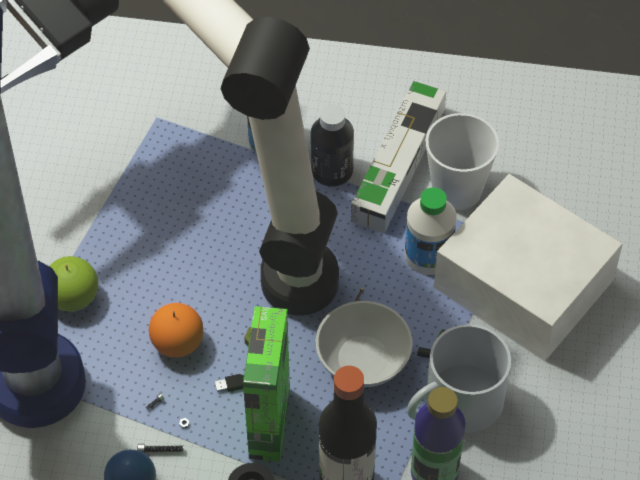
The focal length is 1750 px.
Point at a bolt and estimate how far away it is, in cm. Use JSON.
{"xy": [159, 448], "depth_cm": 194.1}
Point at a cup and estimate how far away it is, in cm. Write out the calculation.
Pixel: (461, 151)
Opposite edges: (444, 191), (472, 115)
Size in the image = √((472 − 444)² + (191 − 115)²) = 81 px
Physical size ≈ 9.7 cm
Depth = focal length × physical size ÷ size in the image = 1750 × 9.7 ÷ 81 = 209.6 cm
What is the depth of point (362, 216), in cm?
210.0
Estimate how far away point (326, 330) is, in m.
2.003
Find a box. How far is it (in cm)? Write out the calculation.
Pixel: (397, 157)
Opposite edges: (380, 147), (417, 165)
Size in the image = √((417 − 380)² + (165 − 147)²) = 41 px
Physical size ≈ 5.1 cm
Depth = focal length × physical size ÷ size in the image = 1750 × 5.1 ÷ 41 = 217.7 cm
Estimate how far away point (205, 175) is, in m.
2.160
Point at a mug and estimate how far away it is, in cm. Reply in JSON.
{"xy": [469, 371], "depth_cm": 199.9}
